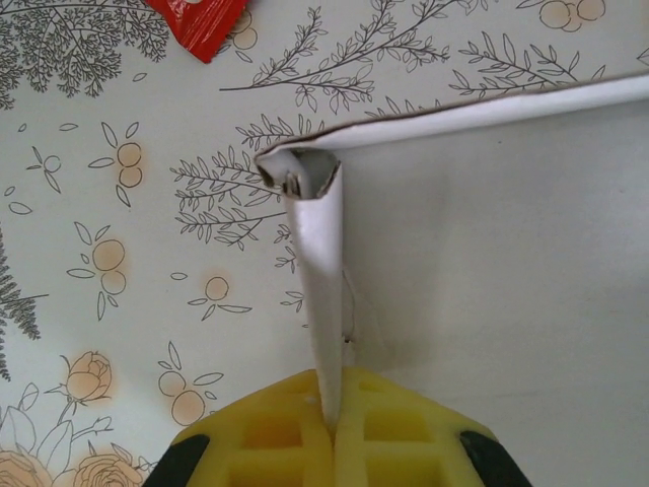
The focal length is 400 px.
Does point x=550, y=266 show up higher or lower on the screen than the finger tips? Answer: higher
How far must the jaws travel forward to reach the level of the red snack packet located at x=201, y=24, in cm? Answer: 8.1cm
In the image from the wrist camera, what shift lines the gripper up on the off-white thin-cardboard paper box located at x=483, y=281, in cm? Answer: 4.5cm to the right and 1.0cm up
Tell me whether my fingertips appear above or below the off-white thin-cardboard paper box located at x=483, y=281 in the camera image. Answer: below
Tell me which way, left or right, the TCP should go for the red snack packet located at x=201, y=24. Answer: left
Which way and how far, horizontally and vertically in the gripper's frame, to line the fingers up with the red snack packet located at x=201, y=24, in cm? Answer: 4.5cm to the left and 8.1cm up
